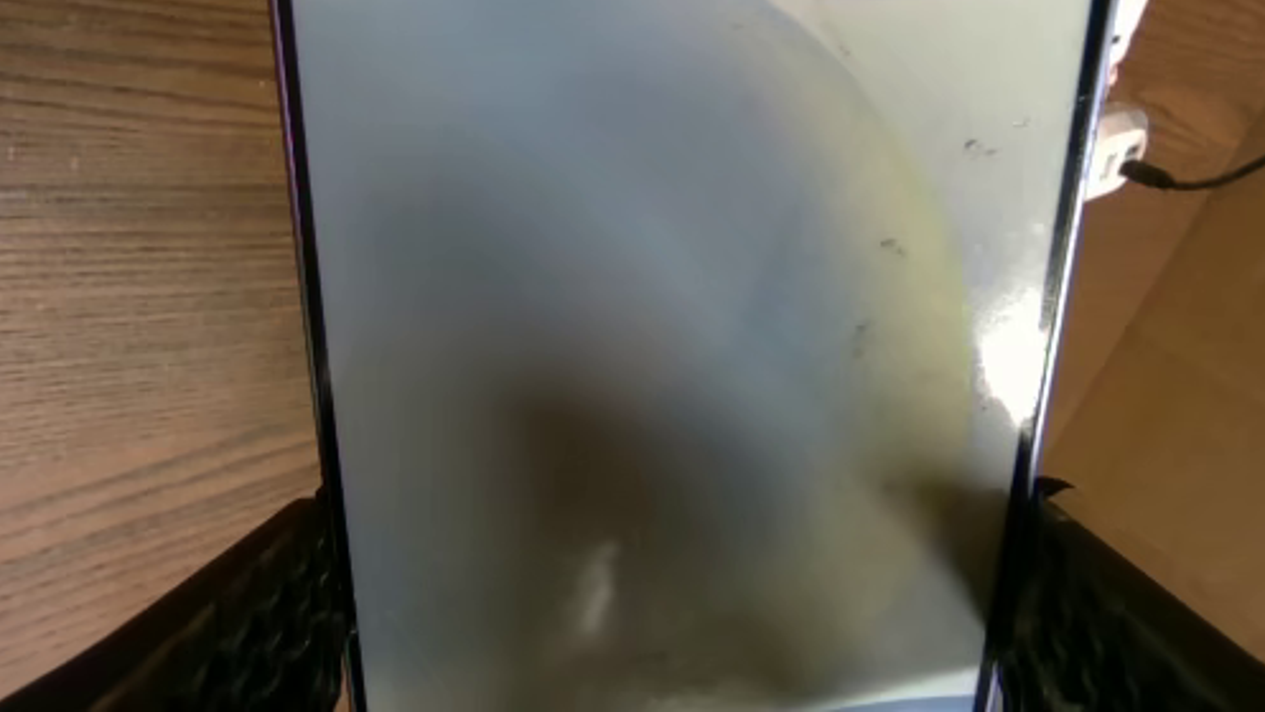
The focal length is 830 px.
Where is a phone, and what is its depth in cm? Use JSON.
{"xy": [691, 29], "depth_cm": 7.1}
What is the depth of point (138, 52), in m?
0.20
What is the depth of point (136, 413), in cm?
25.0
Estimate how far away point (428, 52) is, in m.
0.07
